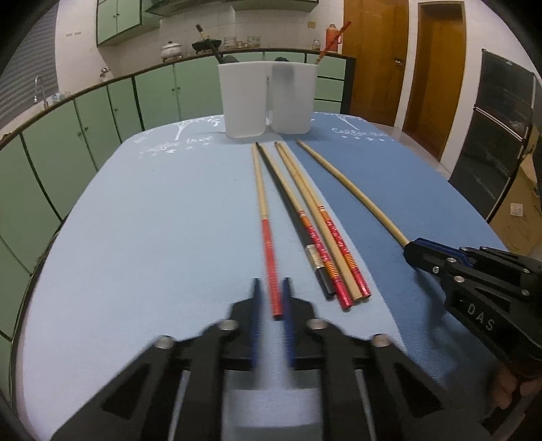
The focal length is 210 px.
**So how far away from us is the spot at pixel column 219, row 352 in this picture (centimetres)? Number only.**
6.5

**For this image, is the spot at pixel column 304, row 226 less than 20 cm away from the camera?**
Yes.

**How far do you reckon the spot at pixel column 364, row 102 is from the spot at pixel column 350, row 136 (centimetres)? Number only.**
246.0

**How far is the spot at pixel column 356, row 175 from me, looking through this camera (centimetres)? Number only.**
22.6

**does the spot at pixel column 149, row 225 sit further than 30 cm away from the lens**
No.

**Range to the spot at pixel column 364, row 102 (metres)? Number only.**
2.044

